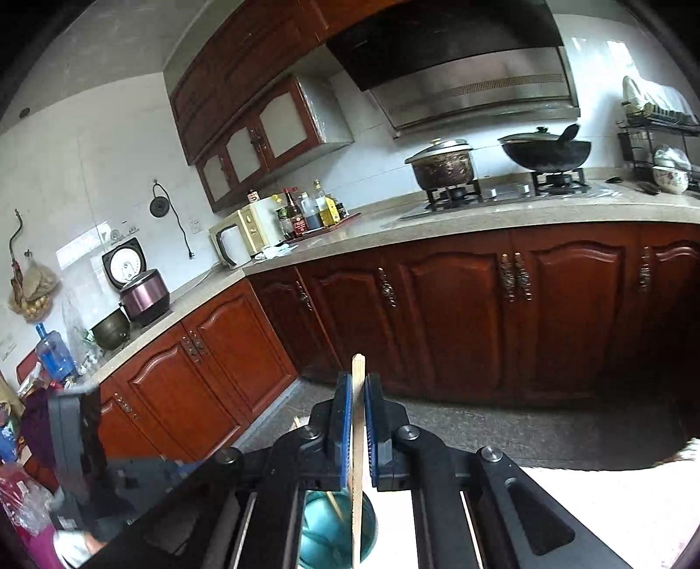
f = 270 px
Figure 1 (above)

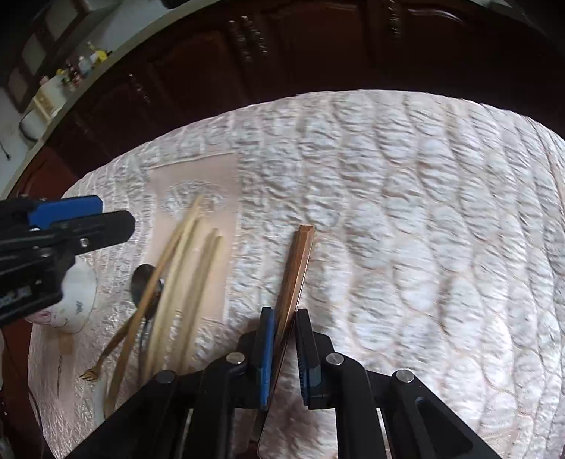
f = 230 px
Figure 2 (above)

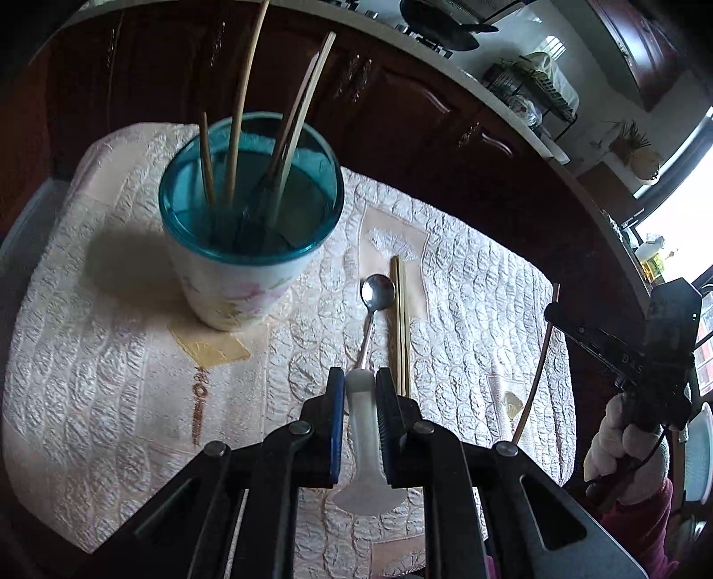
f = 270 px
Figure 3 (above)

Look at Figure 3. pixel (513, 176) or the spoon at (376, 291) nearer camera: spoon at (376, 291)
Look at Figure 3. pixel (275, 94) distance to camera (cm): 59
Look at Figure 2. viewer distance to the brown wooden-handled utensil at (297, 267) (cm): 14
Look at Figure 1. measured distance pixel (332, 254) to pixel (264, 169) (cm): 75
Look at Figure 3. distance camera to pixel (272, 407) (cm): 20
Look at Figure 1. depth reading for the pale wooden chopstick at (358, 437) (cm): 11
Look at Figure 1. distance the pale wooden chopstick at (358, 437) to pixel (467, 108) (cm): 121
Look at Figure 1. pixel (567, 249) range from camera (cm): 52
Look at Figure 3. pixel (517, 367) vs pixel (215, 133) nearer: pixel (215, 133)
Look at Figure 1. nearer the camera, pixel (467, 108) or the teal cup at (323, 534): teal cup at (323, 534)
